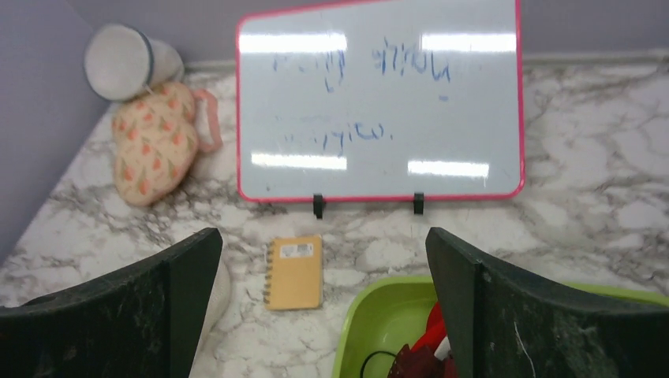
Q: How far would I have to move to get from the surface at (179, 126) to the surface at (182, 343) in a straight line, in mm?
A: 614 millimeters.
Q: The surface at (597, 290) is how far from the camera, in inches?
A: 13.2 inches.
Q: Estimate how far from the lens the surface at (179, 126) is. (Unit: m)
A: 0.644 meters.
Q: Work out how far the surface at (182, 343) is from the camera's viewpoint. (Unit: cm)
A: 11.0 centimeters.
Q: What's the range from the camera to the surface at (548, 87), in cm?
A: 56.0 centimeters.
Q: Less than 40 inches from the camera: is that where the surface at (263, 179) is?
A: Yes.
